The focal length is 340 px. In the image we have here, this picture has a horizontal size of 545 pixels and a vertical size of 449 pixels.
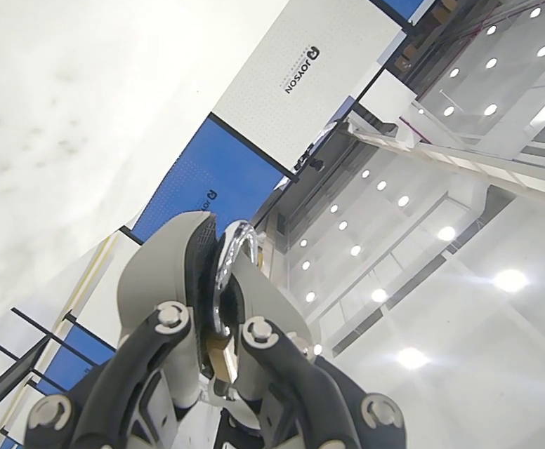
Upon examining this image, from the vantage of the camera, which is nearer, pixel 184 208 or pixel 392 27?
pixel 392 27

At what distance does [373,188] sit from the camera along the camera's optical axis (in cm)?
1048.9

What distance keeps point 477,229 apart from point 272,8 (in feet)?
31.63

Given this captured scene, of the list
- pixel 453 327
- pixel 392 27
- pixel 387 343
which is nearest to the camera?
pixel 392 27

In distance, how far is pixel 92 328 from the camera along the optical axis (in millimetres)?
3913

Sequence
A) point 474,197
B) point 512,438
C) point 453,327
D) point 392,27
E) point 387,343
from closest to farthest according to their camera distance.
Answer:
point 392,27 < point 512,438 < point 453,327 < point 387,343 < point 474,197

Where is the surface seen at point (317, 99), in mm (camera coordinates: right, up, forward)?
(358, 1006, 2839)

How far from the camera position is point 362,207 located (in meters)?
10.37

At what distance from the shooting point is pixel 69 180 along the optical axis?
231 millimetres

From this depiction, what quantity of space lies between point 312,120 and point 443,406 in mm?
6713

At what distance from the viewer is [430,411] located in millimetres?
6904

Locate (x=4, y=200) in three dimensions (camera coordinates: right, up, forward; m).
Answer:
(-0.152, 0.014, 0.171)

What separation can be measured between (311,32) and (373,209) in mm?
7973

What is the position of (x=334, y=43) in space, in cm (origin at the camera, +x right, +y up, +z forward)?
(46.6, 137.8, 270.2)

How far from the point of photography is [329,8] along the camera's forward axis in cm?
263.2

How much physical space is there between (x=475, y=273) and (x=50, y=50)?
9.28m

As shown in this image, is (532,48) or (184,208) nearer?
(184,208)

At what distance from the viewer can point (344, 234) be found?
10.20 metres

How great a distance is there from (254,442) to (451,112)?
11.52 metres

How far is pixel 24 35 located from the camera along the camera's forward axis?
114 millimetres

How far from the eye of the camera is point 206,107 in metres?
0.51

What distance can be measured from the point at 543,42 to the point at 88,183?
12.32 metres
